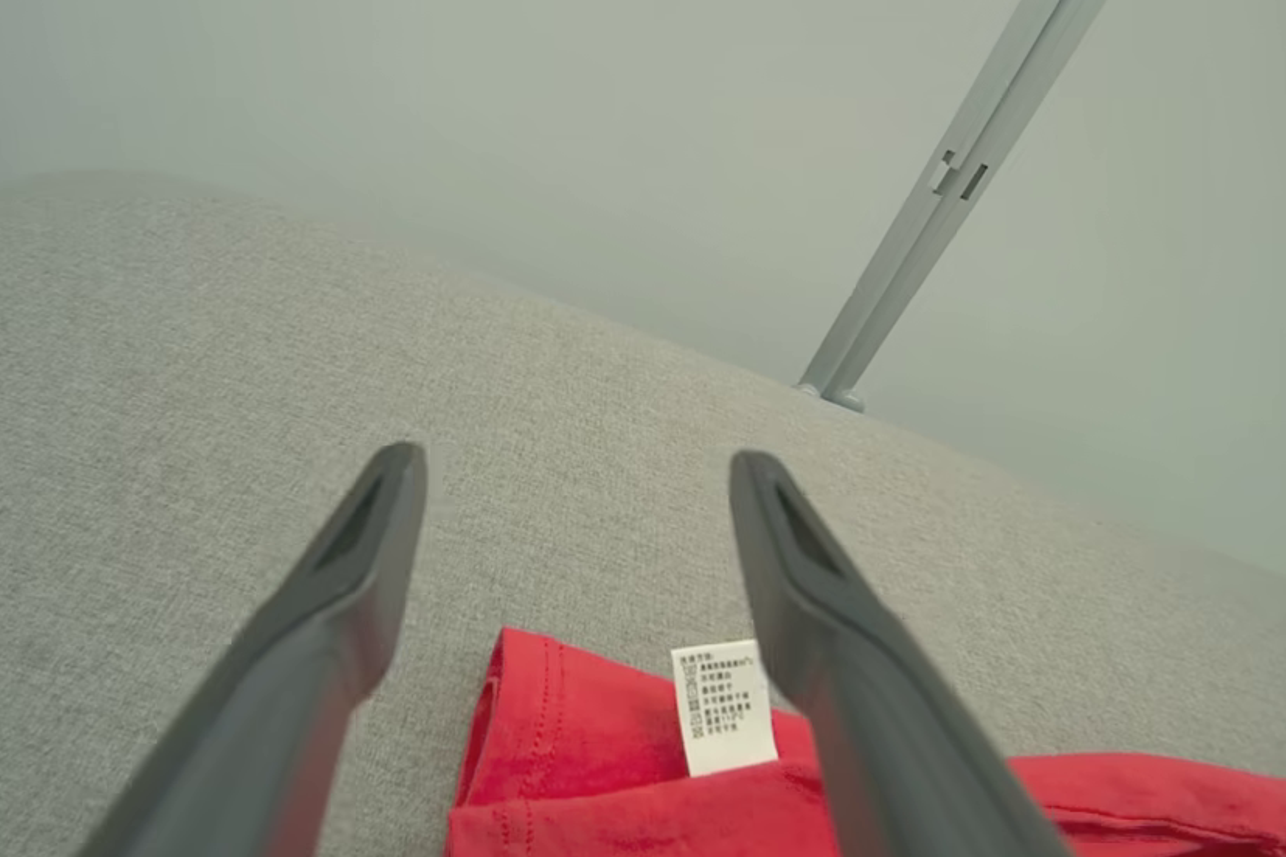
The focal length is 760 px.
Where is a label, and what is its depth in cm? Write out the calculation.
Position in the image: (721, 707)
Opposite edges: (716, 642), (734, 768)
Size in the image = sqrt((734 - 716)^2 + (768 - 642)^2) = 127 px
Real size ≈ 3.2 cm
Depth = focal length * real size / size in the image = 760 * 3.2 / 127 = 19.1 cm
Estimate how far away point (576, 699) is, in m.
0.200
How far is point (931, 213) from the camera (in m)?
0.699
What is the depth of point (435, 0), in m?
0.627
